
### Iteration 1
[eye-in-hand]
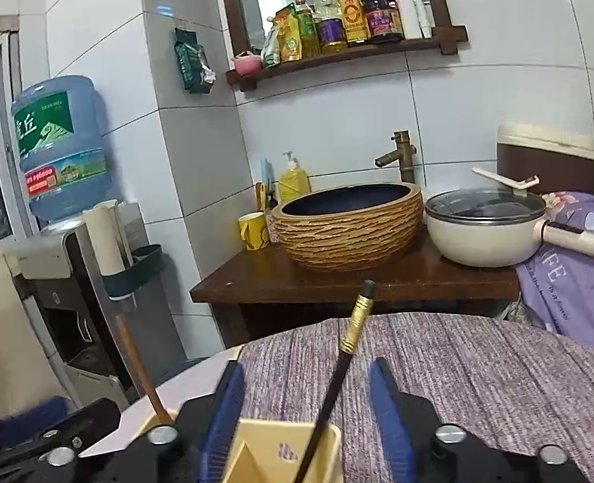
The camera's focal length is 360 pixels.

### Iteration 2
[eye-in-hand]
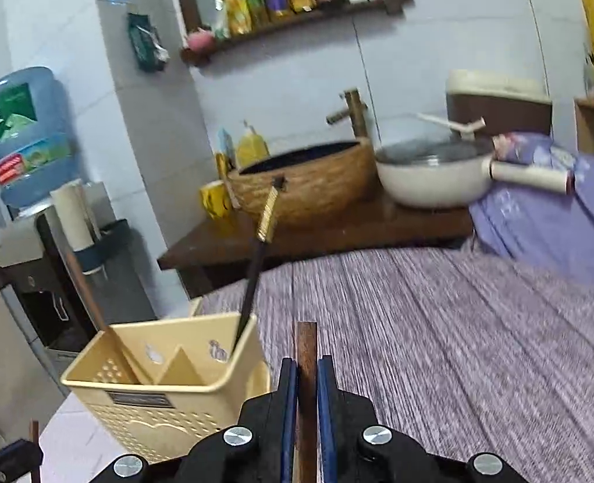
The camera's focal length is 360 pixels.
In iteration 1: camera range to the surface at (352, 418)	39 cm

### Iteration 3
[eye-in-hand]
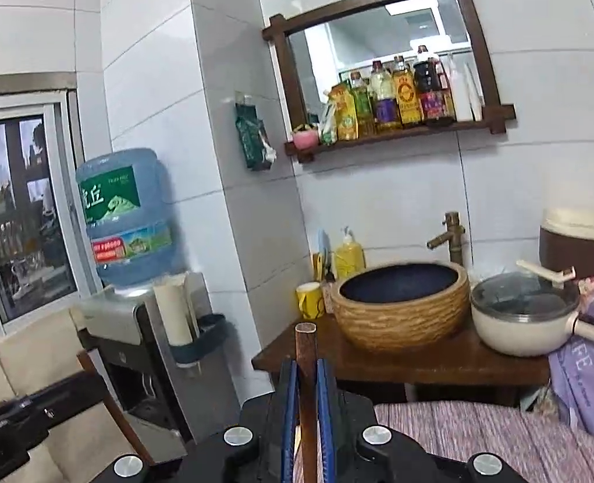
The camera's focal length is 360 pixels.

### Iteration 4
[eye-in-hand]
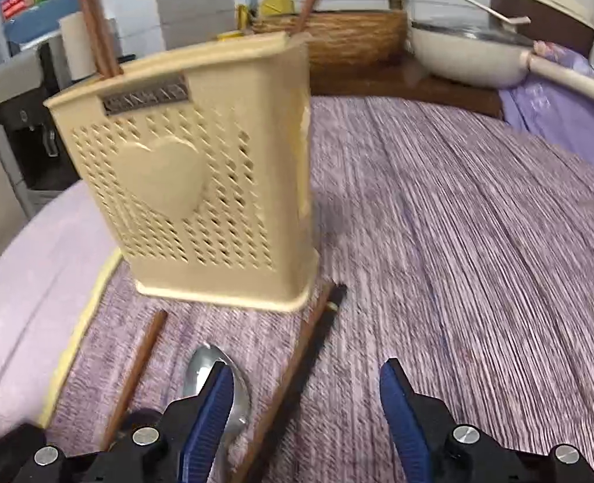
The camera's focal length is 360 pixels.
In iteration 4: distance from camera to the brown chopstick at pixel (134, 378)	19 cm

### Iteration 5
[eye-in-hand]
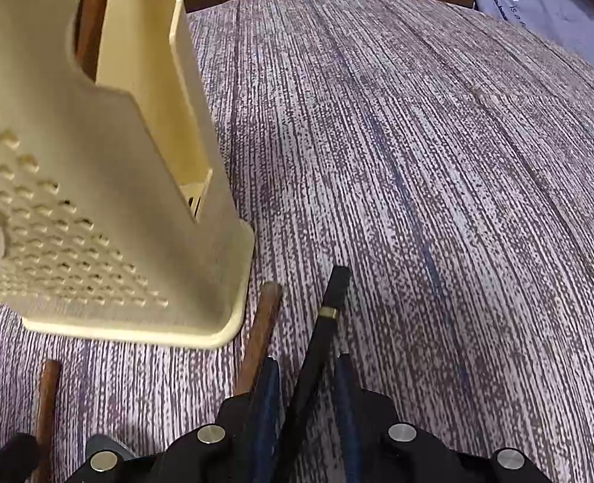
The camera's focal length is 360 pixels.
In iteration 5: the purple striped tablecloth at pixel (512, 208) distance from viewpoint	16 cm
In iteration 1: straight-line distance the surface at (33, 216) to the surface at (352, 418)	115 cm
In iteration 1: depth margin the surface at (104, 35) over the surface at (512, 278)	20 cm
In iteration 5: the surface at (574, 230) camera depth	15 cm
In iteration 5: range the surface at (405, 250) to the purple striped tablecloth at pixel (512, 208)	7 cm
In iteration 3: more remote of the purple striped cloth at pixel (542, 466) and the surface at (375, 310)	The surface at (375, 310)
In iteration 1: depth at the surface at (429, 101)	99 cm
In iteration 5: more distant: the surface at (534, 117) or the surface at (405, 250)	The surface at (534, 117)
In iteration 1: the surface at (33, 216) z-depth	96 cm
